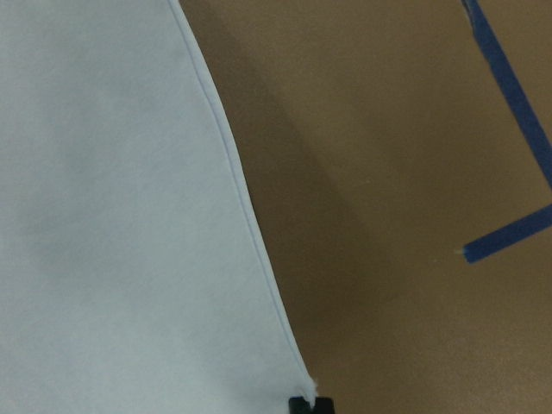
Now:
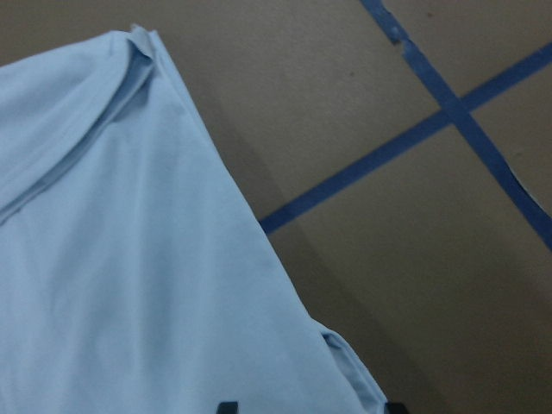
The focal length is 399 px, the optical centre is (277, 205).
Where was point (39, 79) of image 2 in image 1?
out of view
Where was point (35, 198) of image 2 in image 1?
out of view
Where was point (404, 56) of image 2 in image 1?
out of view
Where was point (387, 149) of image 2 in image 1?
out of view
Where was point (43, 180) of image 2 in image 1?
out of view
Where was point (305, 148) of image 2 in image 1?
out of view
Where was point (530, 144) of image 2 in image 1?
out of view
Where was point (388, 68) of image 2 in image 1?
out of view
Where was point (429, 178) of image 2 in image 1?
out of view
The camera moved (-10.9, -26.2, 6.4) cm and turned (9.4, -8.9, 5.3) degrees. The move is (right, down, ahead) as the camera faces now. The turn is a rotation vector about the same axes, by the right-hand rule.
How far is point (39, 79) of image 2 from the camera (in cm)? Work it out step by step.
Same point in image 1: out of view, so can't triangulate
Depth ≈ 28.2 cm
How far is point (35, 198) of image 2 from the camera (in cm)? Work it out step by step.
Same point in image 1: out of view, so can't triangulate
Depth ≈ 26.3 cm
